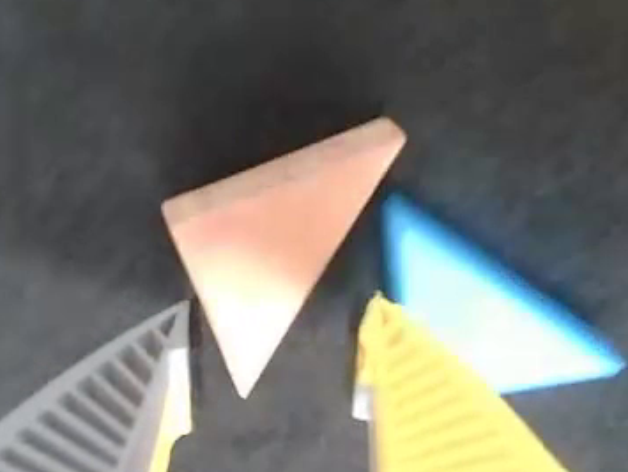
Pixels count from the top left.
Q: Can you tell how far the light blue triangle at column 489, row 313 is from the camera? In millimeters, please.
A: Depth: 126 millimeters.
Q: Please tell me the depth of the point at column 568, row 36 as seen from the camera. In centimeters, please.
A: 11.0 centimeters, roughly.
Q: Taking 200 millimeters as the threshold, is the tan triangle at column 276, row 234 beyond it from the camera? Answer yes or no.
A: No.
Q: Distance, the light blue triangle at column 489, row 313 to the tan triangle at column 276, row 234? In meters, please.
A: Around 0.036 meters.
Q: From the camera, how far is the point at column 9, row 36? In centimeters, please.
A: About 10.1 centimeters.
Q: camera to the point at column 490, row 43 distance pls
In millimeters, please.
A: Maybe 109 millimeters.
